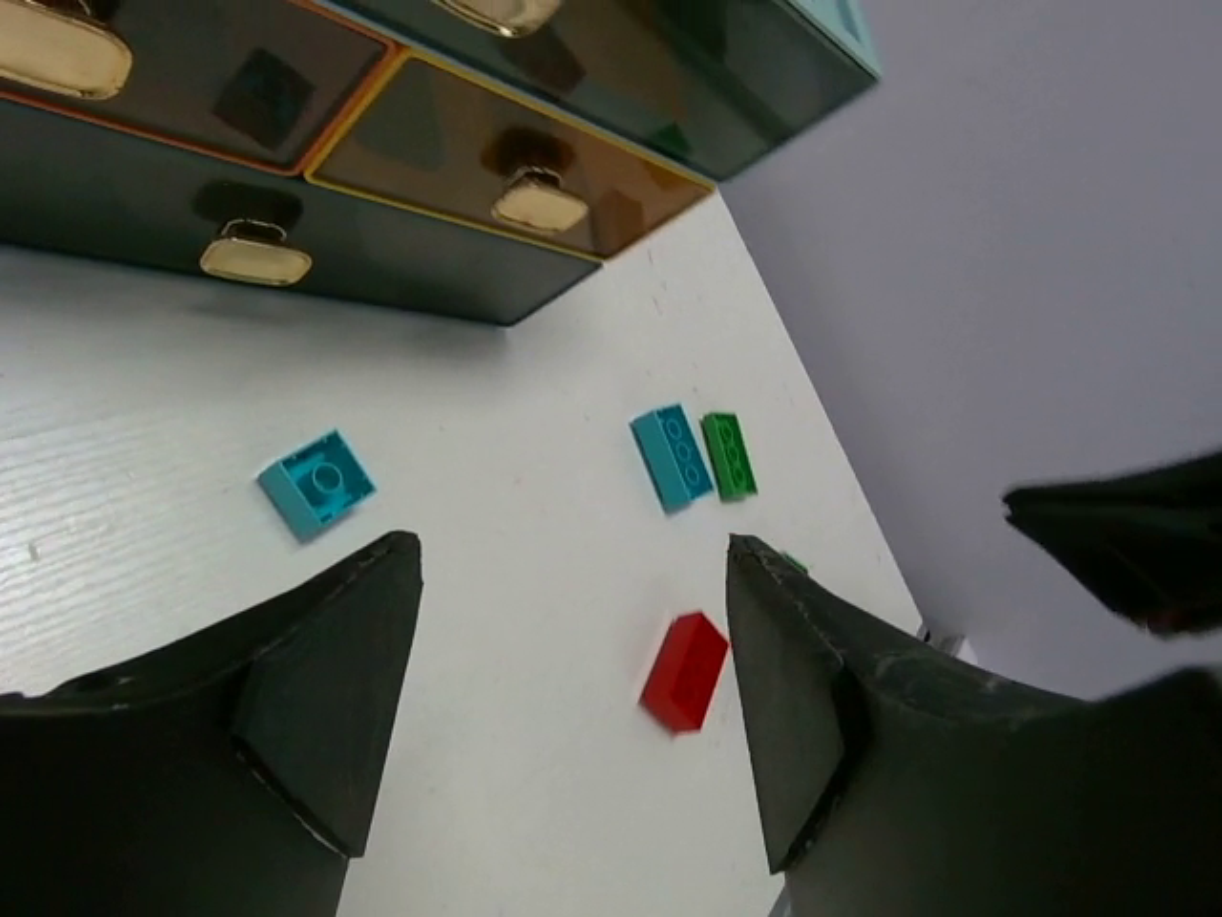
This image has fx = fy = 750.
Prompt: In this wrist-camera shot, is the red lego brick @ column 676, row 696 to the right or the left of the tan handle @ column 62, row 52? Return JSON.
Response: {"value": "right"}

Prompt: with the red lego brick @ column 676, row 696 as reference, is the tan handle @ column 62, row 52 up or down in the image
Return JSON.
Response: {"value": "up"}

Prompt: Tell me whether the tan handle @ column 62, row 52 has to head closer to the camera or farther from the camera to reach the red lego brick @ column 676, row 696. Return JSON.
Response: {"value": "farther"}

Prompt: Is the red lego brick @ column 676, row 696 slimmer than 0.7 inches? Return JSON.
Response: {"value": false}

